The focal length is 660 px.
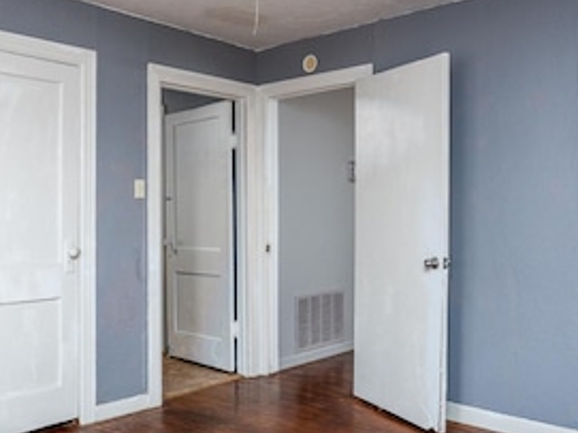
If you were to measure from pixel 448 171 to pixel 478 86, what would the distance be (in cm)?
53

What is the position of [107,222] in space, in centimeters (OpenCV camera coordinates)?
(-108, 4, 384)

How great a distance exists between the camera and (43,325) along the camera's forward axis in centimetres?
354

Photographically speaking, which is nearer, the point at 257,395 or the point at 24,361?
the point at 24,361

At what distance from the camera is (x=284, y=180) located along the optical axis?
4.92 meters

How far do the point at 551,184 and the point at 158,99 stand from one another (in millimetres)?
2351

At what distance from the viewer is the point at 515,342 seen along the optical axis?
367 centimetres

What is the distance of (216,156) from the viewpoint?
16.1 feet

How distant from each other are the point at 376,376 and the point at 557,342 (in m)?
1.10

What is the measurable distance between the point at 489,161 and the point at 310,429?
1.81m

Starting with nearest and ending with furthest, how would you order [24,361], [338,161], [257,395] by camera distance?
[24,361] → [257,395] → [338,161]

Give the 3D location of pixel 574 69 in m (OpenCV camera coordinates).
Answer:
(1.46, -0.76, 3.46)

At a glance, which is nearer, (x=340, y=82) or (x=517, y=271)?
(x=517, y=271)

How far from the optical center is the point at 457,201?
389 cm

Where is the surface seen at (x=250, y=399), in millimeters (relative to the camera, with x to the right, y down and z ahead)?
(-256, 1182, 4243)

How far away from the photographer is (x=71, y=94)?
12.0ft

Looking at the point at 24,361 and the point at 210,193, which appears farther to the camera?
the point at 210,193

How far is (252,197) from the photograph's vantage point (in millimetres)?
4776

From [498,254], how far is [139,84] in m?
2.35

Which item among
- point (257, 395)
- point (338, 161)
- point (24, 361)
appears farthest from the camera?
point (338, 161)

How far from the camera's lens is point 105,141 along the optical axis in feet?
12.5

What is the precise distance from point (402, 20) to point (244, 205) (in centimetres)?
168

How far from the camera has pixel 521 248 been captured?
12.0ft
